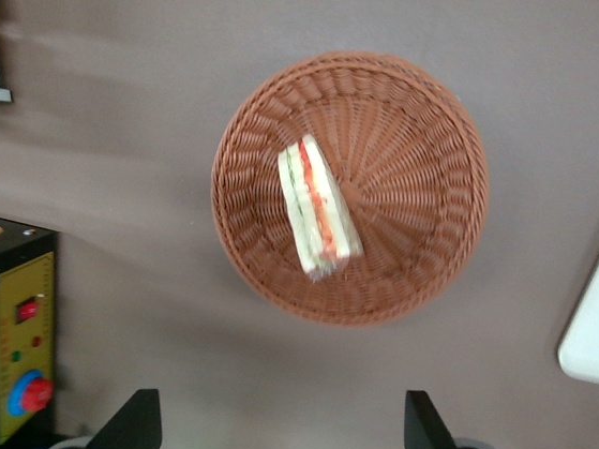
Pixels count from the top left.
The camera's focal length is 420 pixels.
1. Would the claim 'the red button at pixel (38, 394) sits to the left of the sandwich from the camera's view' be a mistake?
no
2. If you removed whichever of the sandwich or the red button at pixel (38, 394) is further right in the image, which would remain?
the red button
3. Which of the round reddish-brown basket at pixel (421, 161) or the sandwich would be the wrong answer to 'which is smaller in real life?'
the round reddish-brown basket
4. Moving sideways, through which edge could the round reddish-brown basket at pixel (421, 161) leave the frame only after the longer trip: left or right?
left
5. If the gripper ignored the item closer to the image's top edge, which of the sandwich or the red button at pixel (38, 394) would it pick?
the red button
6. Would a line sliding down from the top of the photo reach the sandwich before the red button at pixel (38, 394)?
yes
